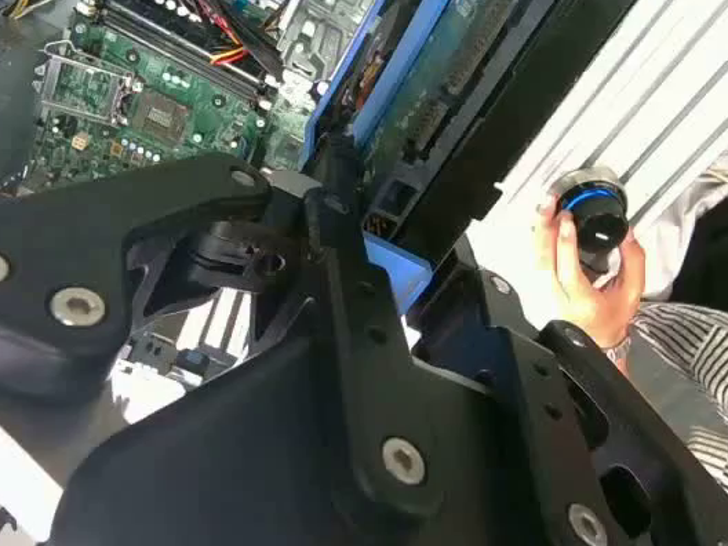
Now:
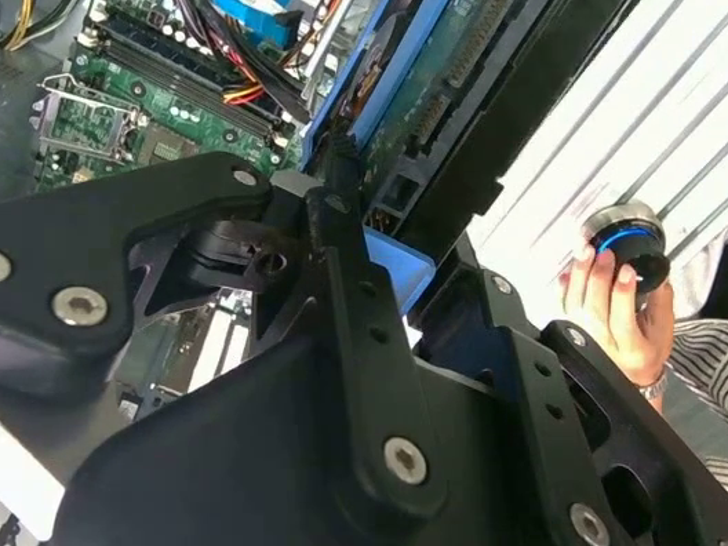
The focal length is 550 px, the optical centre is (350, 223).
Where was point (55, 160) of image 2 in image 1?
[56, 124]
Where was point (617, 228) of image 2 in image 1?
[581, 189]
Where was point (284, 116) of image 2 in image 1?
[267, 79]
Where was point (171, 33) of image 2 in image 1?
[163, 2]
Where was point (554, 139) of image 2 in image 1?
hidden
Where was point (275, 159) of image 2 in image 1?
[260, 123]
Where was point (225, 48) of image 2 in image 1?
[212, 15]
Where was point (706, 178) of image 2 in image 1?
[665, 143]
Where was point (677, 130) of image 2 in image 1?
[636, 96]
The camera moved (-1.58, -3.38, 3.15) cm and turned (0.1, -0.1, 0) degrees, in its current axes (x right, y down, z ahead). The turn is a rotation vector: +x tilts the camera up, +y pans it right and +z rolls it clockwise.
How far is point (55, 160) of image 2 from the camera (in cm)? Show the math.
In image 1: (56, 124)
Lens distortion: small
Without the rotation = (56, 124) rotated by (-0.1, 0.1, 0) degrees = (57, 125)
Disparity in y = 125 - 160 = -35 px
Pixels from centre = 125 - 223 = -98 px
Depth = (focal length × move down - pixels from centre × move ahead) / disparity = (550 × (-3.38) - (-98) × 3.15) / (-35) = (-1859 - (-308.7)) / (-35) = -1550.3 / (-35) = 44.3 cm
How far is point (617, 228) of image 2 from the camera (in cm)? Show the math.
In image 1: (581, 189)
Lens distortion: small
Without the rotation = (581, 189) rotated by (-0.1, 0.1, 0) degrees = (582, 190)
Disparity in y = 190 - 228 = -38 px
Pixels from centre = 190 - 223 = -33 px
Depth = (focal length × move down - pixels from centre × move ahead) / disparity = (550 × (-3.38) - (-33) × 3.15) / (-38) = (-1859 - (-103.95)) / (-38) = -1755.05 / (-38) = 46.2 cm
